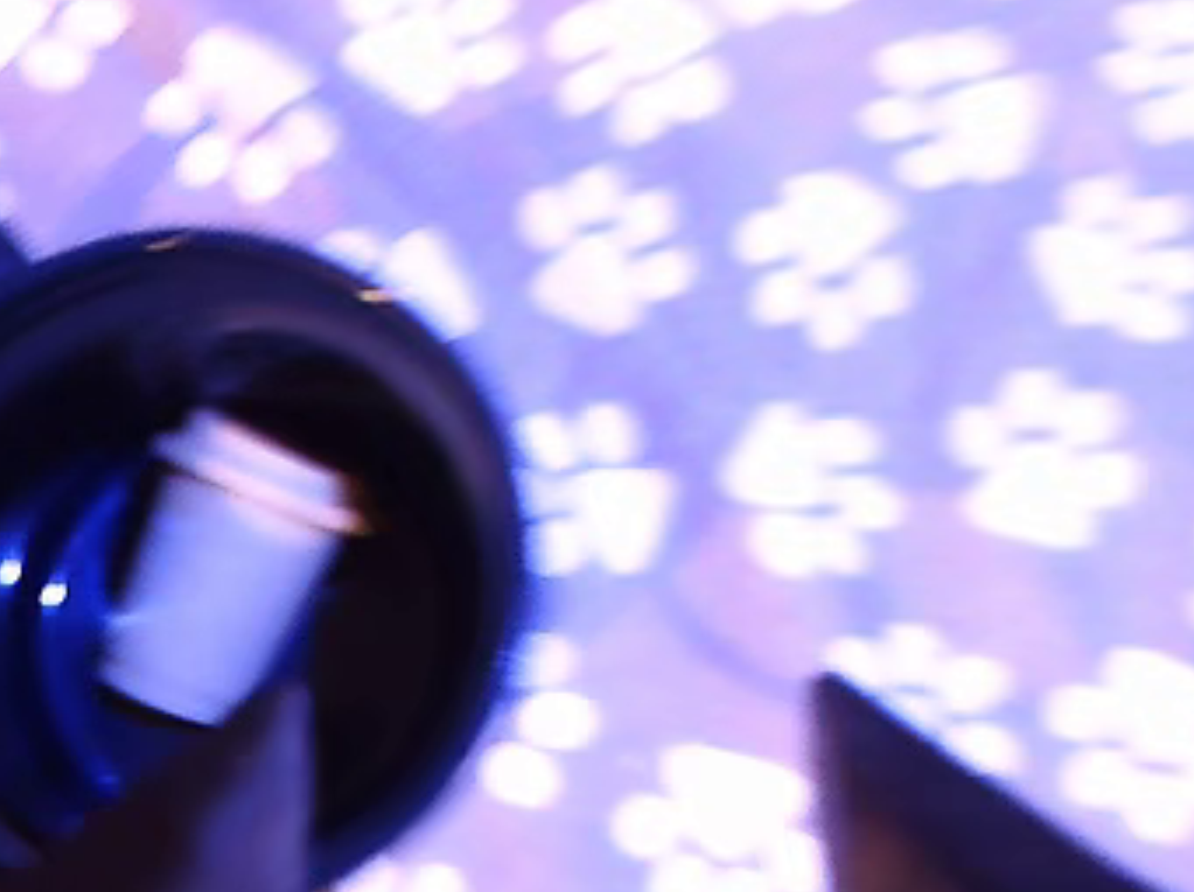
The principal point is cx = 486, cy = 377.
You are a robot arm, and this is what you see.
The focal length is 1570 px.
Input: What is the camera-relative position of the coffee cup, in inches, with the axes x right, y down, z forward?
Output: (-0.1, 0.7, 7.3)
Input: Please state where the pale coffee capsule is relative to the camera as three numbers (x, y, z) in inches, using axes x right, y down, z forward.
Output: (-1.5, 1.0, 8.4)
